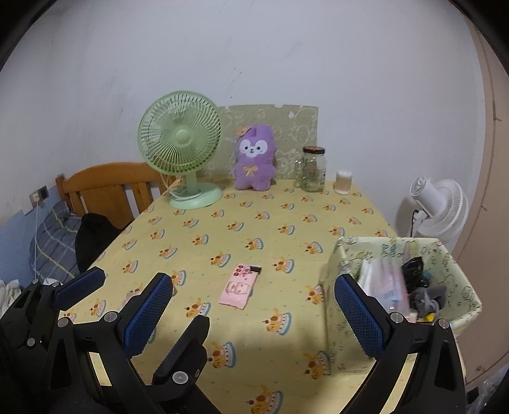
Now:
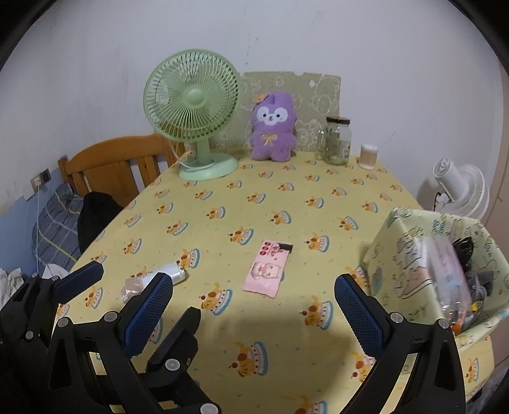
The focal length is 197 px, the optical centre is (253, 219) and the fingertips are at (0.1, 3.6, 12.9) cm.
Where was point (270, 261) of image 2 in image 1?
[241, 280]
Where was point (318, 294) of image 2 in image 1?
[279, 307]
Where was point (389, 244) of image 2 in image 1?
[334, 267]
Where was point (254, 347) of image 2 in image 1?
[225, 346]
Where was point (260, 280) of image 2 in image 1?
[232, 295]
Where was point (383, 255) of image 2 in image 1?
[332, 276]
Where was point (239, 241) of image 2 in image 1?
[218, 264]
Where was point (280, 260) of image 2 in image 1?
[250, 280]
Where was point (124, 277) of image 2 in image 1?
[125, 292]
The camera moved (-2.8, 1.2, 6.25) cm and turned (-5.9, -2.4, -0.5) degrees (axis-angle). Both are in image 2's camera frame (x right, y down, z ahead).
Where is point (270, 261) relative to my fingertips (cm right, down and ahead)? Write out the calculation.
In image 1: (241, 280)
Lens distortion: small
Without the rotation = (241, 280) rotated by (5.9, 2.4, 0.5) degrees = (249, 258)
Disparity in x = 249 − 270 = -21 px
Pixels from centre = 249 − 253 = -4 px
Depth = (focal length × move right − pixels from centre × move ahead) / disparity = (197 × (-2.8) − (-4) × 6.25) / (-21) = (-551.6 − (-25)) / (-21) = -526.6 / (-21) = 25.1 cm
Right of the camera ≈ 2.2 cm
Down from the camera ≈ 5.5 cm
From the fingertips = (right, down, depth) − fingertips = (2.2, 5.5, 25.1) − (0.1, 3.6, 12.9) = (2.1, 1.9, 12.2) cm
Between the fingers? no
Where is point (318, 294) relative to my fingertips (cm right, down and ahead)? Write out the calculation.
In image 1: (279, 307)
Lens distortion: too large to triangulate
Estimated depth ≈ 21.0 cm
Right of the camera ≈ 7.7 cm
Down from the camera ≈ 8.8 cm
From the fingertips = (right, down, depth) − fingertips = (7.7, 8.8, 21.0) − (0.1, 3.6, 12.9) = (7.6, 5.2, 8.1) cm
Between the fingers? no
